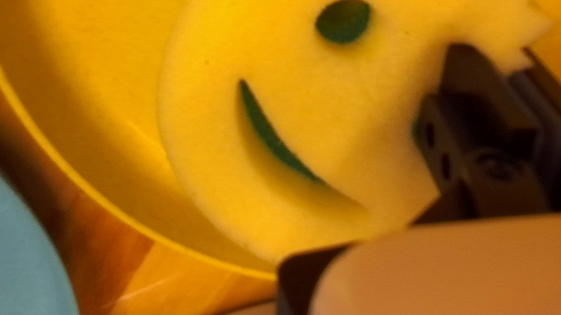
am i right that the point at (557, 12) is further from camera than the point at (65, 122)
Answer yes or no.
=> Yes.
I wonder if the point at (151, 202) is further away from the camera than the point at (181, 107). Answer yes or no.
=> Yes.
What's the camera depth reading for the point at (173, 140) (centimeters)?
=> 15.5 centimetres.
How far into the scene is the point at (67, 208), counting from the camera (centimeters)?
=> 21.2 centimetres.
